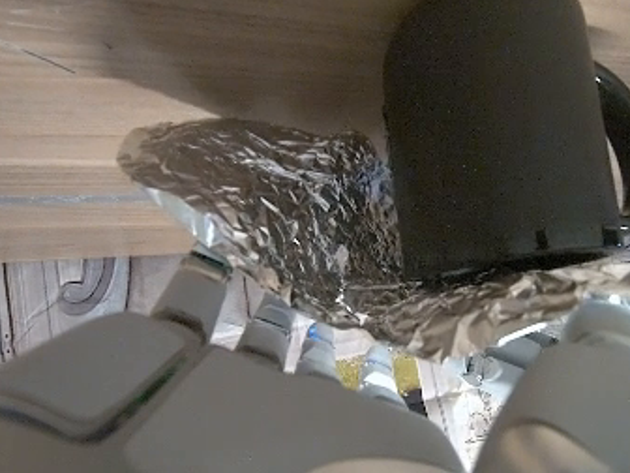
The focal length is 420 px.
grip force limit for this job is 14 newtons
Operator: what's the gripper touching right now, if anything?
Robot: it looks like the fingers are at the edge of the crumpled foil.
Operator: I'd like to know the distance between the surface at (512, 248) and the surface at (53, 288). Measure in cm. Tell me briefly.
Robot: Estimated: 64.6 centimeters.
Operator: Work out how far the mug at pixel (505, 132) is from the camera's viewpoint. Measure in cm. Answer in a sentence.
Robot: I'd estimate 13.2 centimeters.
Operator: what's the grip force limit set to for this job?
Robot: 14 newtons
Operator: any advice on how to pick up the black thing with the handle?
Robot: grip it by the handle
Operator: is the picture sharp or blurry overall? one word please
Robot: blurry
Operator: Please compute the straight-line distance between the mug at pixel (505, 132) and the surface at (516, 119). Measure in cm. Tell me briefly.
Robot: Straight line: 0.5 centimeters.
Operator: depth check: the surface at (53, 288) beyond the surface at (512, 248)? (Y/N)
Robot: Y
